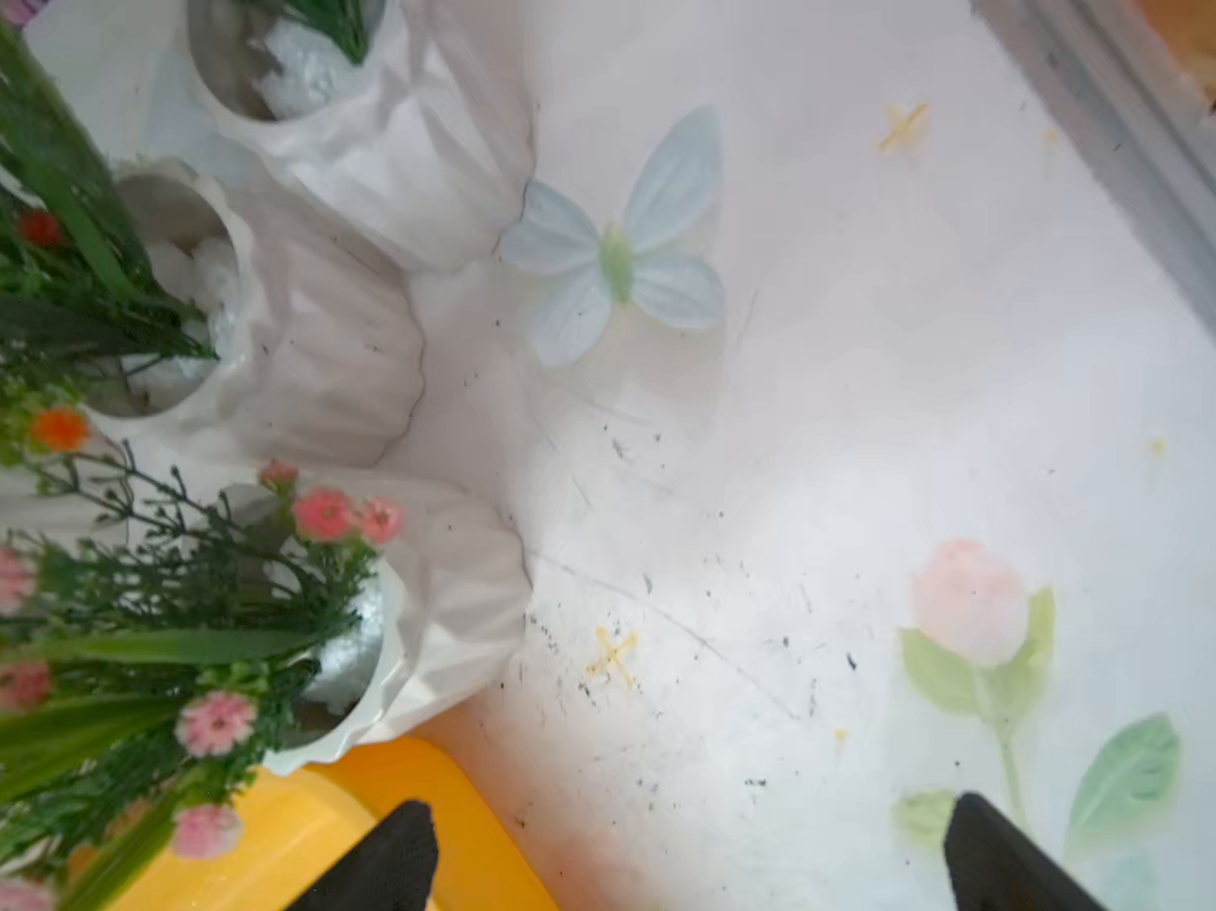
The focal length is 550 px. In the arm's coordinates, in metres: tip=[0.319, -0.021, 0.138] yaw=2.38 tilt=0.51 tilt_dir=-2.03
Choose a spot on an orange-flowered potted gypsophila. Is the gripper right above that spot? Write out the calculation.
Orange-flowered potted gypsophila: at (115, 669)
Spot straight below the gripper: (742, 644)
Error right in the picture ≈ -0.132 m
Error up in the picture ≈ 0.017 m, after correcting for the viewing angle (in raw pixels, the point is below the landing spot)
Picture right, in the arm's axes = (cos(yaw), sin(yaw)) = (cos(2.38), sin(2.38)) = (-0.724, 0.690)
Picture up, in the arm's axes = (-sin(yaw), cos(yaw)) = (-0.690, -0.724)
Move = error right × picture right + error up × picture up = -0.132 × (-0.724, 0.690) + 0.017 × (-0.690, -0.724) = (0.084, -0.103) m
New position = tip + move = (0.319, -0.021) + (0.084, -0.103) = (0.403, -0.124) m
Length of the move = √(0.084² + (-0.103)²) = 0.133 m
Lined up (within 0.02 m)? 0.133 ≥ 0.02, so no
